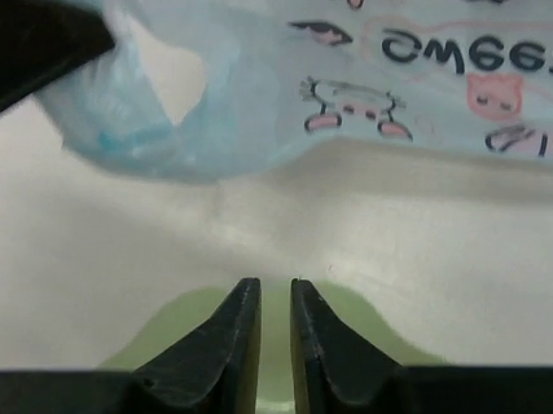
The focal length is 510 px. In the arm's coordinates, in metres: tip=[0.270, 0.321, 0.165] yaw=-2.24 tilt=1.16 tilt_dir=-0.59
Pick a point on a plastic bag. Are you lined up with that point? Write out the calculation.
Plastic bag: at (532, 48)
Where the gripper would land if lowered vertically: (330, 331)
Error right in the image: about 0.134 m
Error up in the image: about 0.170 m
Image right, in the arm's axes = (cos(yaw), sin(yaw)) = (cos(-2.24), sin(-2.24)) = (-0.620, -0.784)
Image up, in the arm's axes = (-sin(yaw), cos(yaw)) = (0.784, -0.620)
Move = error right * image right + error up * image up = 0.134 * (-0.620, -0.784) + 0.170 * (0.784, -0.620) = (0.050, -0.210) m
Target = tip + move = (0.270, 0.321) + (0.050, -0.210) = (0.320, 0.111) m
Length of the move = sqrt(0.050^2 + (-0.210)^2) = 0.216 m
Lined up (within 0.02 m)? 0.216 >= 0.02, so no
